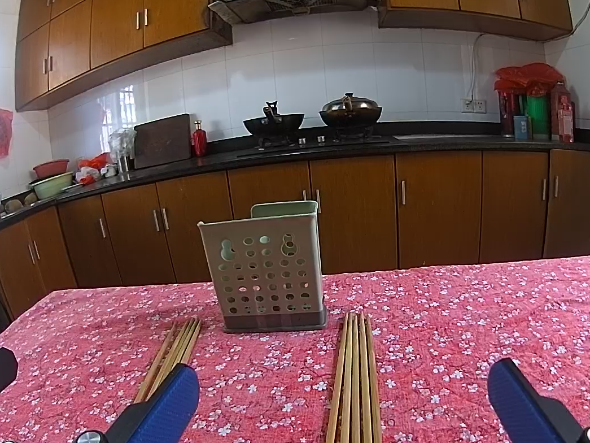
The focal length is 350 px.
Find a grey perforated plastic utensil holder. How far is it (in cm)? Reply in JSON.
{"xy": [265, 257], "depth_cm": 37.8}
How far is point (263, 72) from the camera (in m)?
1.82
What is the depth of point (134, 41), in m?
1.37
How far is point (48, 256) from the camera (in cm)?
146.7
